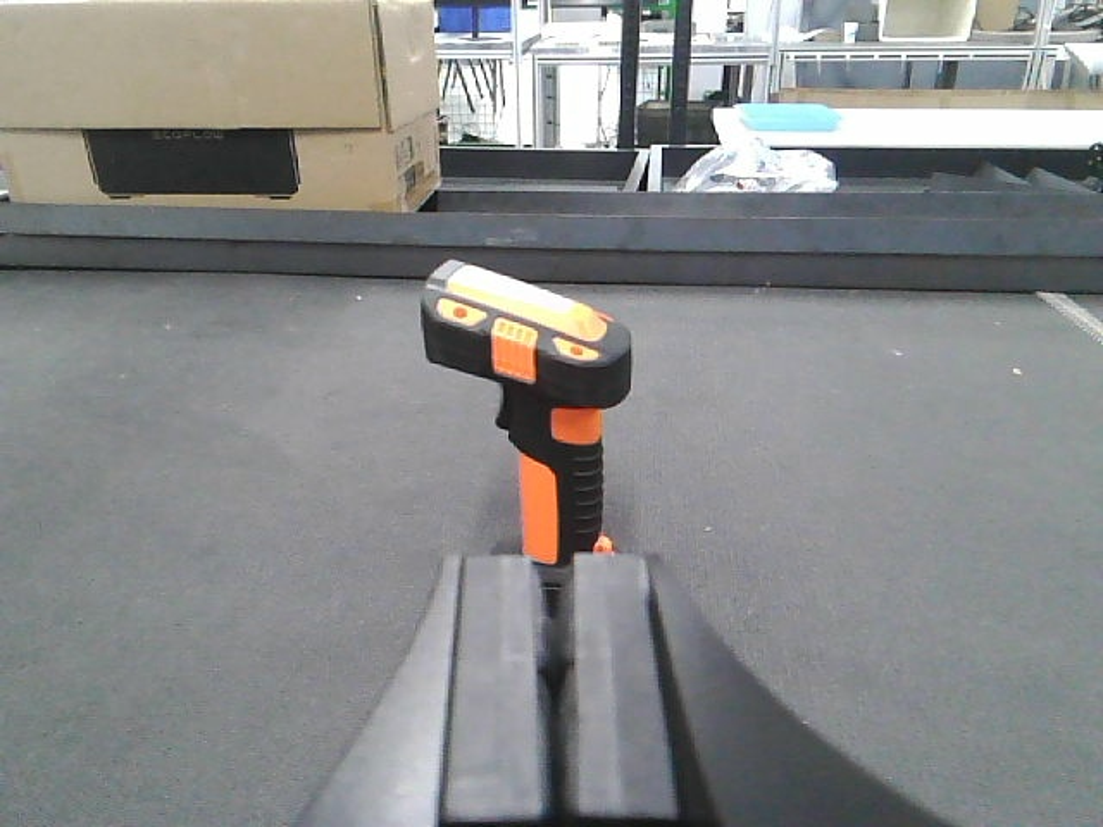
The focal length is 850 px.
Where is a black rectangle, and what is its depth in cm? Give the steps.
Pixel: (135, 162)
Opposite edges: (90, 163), (295, 163)
Size in the image = 295 - 90 = 205 px
Real size ≈ 24.0 cm
Depth = focal length * real size / size in the image = 850 * 24.0 / 205 = 99.5 cm
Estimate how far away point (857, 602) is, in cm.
46.9
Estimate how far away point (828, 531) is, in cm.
52.9
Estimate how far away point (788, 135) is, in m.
2.04
